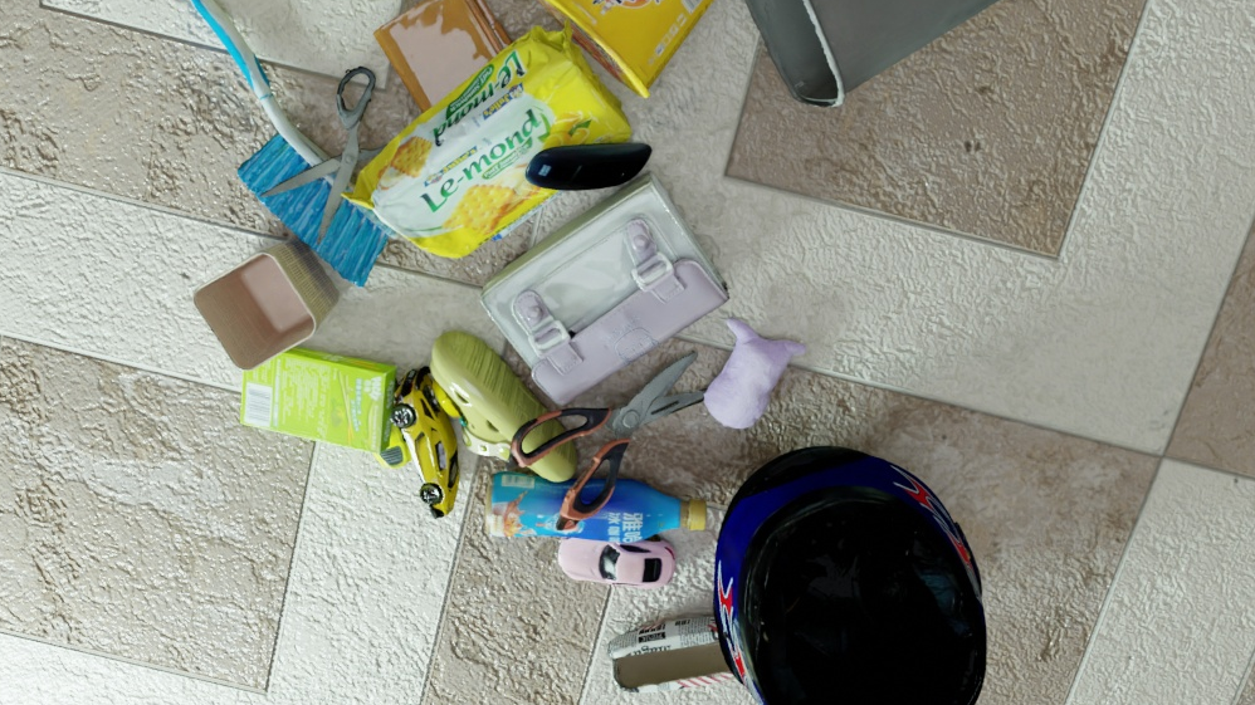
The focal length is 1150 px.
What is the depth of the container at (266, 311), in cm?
109.1
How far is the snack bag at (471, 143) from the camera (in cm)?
103.9
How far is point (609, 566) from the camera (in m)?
1.165
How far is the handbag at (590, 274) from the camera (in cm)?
109.2
